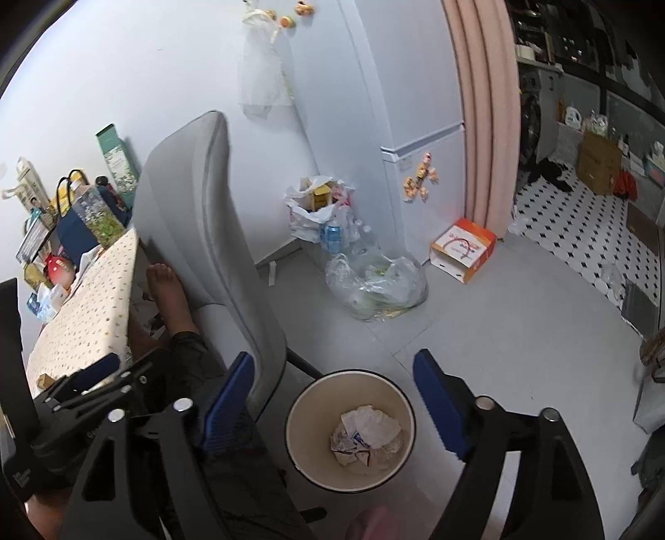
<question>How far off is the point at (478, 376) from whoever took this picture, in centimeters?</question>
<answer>~74.3 centimeters.</answer>
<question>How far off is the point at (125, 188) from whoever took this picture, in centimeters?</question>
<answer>~68.2 centimeters.</answer>
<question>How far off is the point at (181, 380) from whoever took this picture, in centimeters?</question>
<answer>~40.2 centimeters.</answer>
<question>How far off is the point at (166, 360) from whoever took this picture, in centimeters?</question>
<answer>~15.6 centimeters.</answer>
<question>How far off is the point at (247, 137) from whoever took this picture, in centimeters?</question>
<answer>~92.0 centimeters.</answer>
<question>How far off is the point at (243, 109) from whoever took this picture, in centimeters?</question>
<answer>~82.7 centimeters.</answer>
